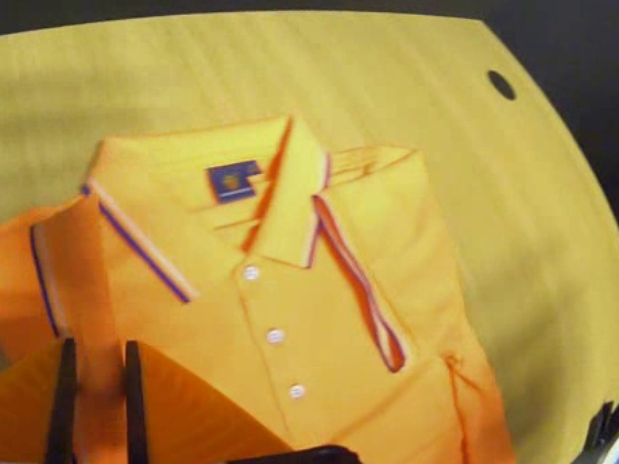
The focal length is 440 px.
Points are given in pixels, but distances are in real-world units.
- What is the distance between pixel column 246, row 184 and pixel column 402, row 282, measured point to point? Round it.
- about 14 cm
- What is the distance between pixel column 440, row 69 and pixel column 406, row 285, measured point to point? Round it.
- about 31 cm
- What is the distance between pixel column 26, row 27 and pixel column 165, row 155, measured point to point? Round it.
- about 18 cm
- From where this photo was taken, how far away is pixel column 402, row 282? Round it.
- about 32 cm
